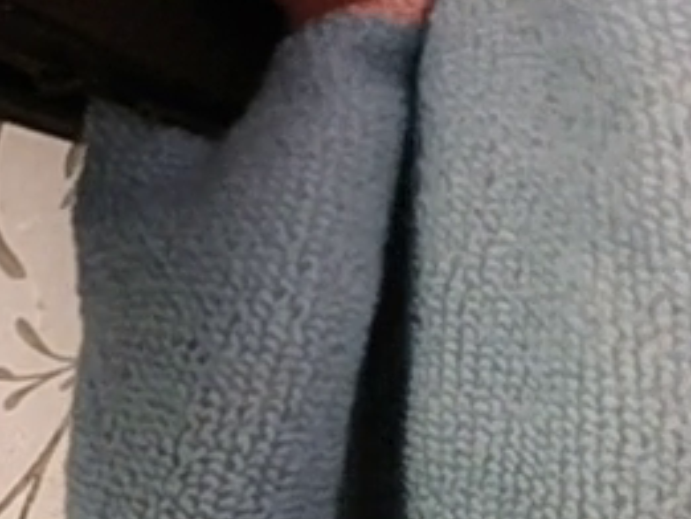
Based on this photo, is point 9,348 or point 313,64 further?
point 9,348

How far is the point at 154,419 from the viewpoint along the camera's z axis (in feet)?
0.259

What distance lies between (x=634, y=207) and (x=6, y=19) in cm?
5.9

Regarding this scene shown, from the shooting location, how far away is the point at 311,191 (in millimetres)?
81

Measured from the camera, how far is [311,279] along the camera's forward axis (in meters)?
0.079

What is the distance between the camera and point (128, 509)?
3.08 inches

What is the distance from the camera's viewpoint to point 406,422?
0.089m

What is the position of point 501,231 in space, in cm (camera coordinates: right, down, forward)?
(1.5, -0.2, 8.6)

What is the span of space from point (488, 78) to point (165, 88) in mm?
32

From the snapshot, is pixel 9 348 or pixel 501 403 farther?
pixel 9 348

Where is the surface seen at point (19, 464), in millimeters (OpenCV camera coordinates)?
(-46, 31, 124)

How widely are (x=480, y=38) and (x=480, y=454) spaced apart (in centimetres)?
4.0

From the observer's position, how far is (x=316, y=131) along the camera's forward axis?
8.3cm

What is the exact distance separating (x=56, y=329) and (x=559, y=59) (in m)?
0.078

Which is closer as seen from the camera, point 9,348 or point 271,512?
point 271,512

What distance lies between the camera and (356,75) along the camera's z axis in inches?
3.42

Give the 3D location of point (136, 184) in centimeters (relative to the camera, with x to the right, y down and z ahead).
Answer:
(-2.1, -0.7, 8.7)

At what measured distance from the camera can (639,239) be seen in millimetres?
81

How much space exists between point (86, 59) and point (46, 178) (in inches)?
1.91

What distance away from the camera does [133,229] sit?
86 millimetres
